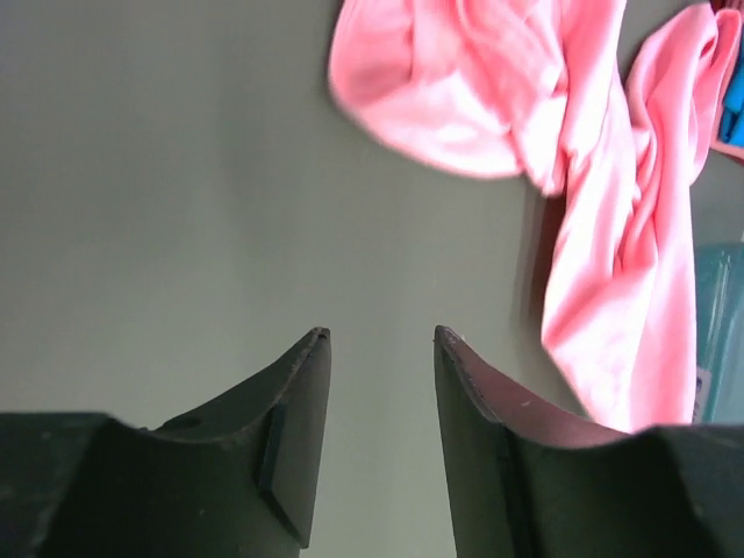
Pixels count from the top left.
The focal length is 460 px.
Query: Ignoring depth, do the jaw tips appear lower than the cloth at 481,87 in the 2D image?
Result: yes
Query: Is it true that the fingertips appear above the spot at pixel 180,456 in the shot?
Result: yes
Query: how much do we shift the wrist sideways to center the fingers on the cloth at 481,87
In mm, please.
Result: 56 mm to the right
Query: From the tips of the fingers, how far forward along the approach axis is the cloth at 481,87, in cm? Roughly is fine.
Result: 17 cm
